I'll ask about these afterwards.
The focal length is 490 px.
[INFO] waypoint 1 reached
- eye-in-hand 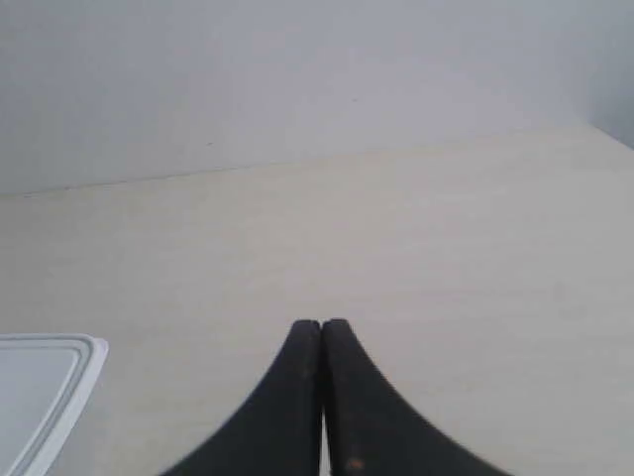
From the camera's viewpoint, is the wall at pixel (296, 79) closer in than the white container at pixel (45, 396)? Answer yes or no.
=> No.
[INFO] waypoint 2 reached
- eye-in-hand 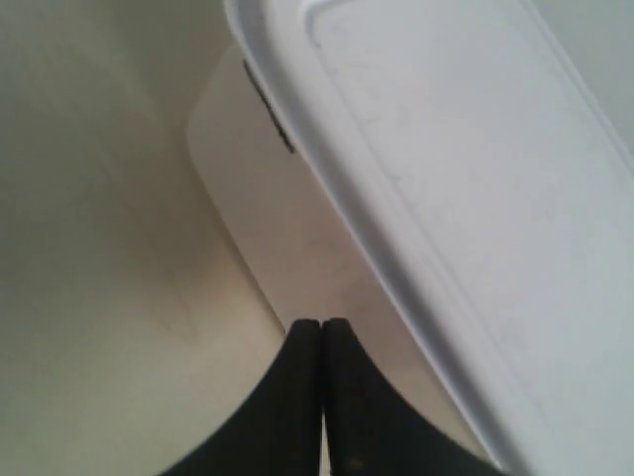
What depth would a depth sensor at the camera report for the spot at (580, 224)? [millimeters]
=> 148 millimeters.
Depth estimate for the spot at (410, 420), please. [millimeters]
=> 74 millimeters.
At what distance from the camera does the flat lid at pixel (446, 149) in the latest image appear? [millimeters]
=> 125 millimeters.
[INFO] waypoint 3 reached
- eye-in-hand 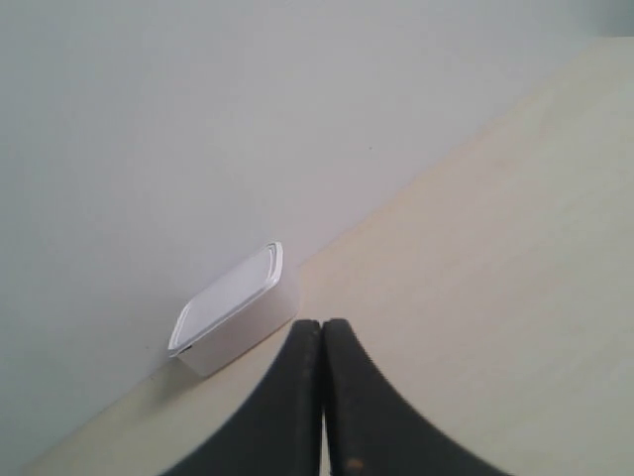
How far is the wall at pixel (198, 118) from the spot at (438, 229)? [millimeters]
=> 337 millimeters.
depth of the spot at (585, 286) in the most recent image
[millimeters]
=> 364 millimeters.
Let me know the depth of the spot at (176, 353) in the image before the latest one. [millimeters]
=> 131 millimeters.
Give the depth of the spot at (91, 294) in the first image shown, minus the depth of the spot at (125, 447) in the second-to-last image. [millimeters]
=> 356 millimeters.
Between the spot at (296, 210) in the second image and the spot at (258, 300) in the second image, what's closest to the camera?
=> The spot at (296, 210) in the second image.
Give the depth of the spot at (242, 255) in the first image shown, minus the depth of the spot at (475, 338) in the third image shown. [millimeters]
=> 106 millimeters.
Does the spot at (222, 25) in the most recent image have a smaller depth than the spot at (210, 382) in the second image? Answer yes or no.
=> No.
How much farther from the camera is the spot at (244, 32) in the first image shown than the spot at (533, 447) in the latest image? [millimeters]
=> 315 millimeters.
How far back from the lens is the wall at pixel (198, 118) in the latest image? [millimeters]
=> 641 millimeters.
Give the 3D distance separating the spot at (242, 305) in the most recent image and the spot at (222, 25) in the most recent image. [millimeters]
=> 345 millimeters.
